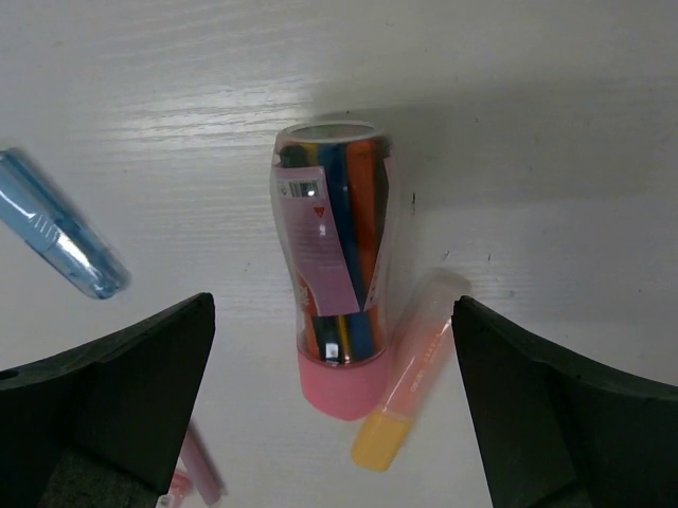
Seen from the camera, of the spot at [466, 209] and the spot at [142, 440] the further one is the spot at [466, 209].
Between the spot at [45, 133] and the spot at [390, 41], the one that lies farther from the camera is the spot at [45, 133].
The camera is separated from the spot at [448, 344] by 20.2 cm.
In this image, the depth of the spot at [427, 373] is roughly 20.4 cm.
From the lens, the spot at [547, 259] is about 18.6 cm away.
